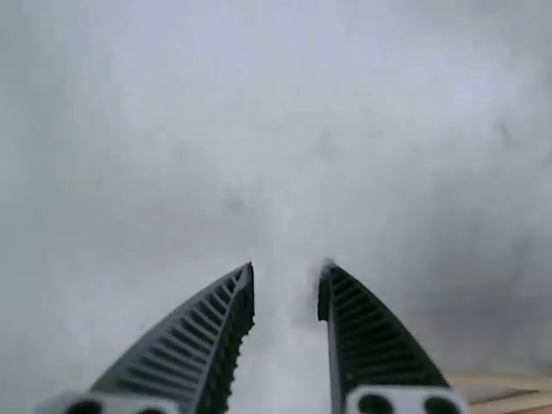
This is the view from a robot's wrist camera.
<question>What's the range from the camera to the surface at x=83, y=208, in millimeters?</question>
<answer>165mm</answer>
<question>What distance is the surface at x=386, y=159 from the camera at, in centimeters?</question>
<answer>15.8cm</answer>
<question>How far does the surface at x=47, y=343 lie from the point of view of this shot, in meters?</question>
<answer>0.169m</answer>
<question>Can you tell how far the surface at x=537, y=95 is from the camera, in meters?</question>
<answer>0.153m</answer>
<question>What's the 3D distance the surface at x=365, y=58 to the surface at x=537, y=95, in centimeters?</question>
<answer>6.9cm</answer>
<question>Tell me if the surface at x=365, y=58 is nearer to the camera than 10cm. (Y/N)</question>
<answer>N</answer>
